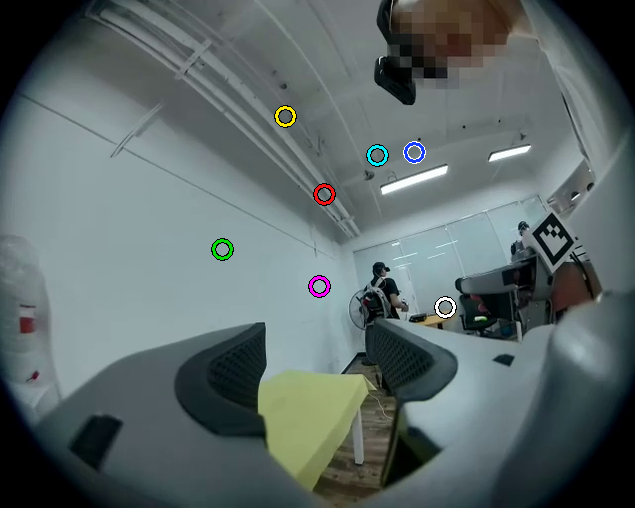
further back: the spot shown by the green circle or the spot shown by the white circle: the spot shown by the white circle
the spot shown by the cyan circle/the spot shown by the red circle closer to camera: the spot shown by the red circle
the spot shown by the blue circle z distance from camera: 2.14 m
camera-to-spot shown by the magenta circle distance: 2.14 m
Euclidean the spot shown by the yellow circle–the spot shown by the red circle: 1.14 m
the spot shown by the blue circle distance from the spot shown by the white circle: 2.91 m
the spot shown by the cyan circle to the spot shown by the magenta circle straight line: 2.60 m
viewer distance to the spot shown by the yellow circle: 1.37 m
